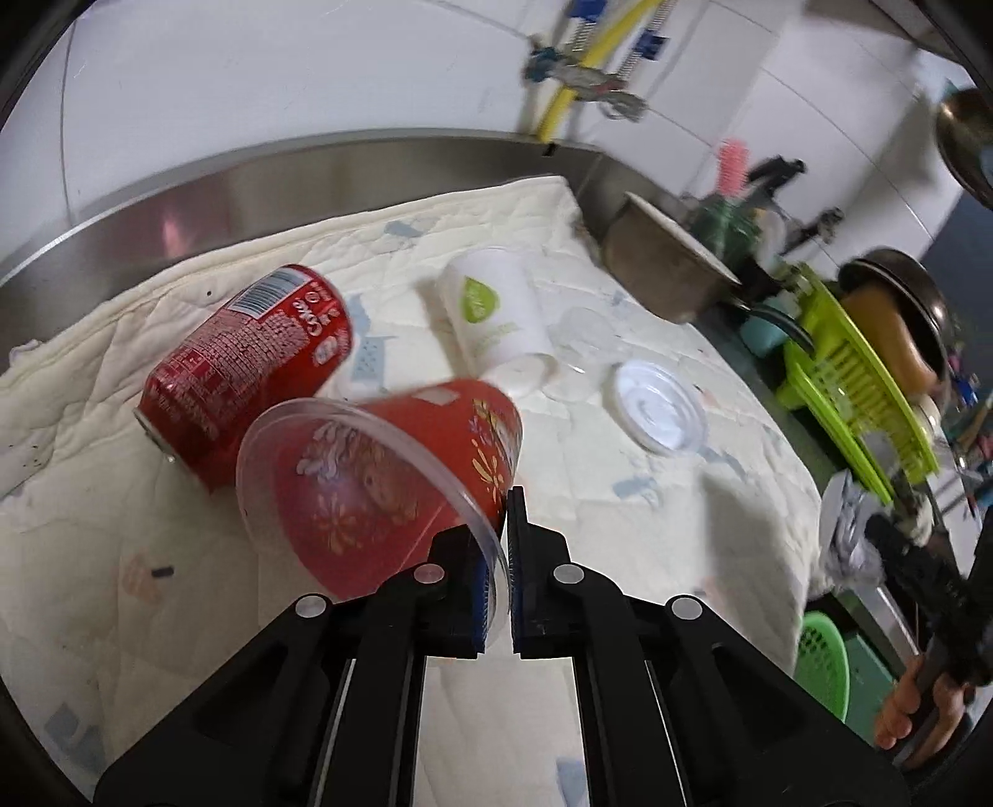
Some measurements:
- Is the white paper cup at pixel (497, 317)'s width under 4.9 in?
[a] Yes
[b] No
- [a] Yes
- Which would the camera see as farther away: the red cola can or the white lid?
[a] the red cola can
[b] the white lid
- [b] the white lid
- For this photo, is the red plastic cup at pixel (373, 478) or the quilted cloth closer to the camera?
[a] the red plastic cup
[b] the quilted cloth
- [a] the red plastic cup
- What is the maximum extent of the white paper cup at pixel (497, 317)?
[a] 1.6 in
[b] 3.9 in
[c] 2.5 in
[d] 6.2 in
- [b] 3.9 in
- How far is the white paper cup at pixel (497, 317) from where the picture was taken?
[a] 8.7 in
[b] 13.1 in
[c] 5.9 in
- [a] 8.7 in
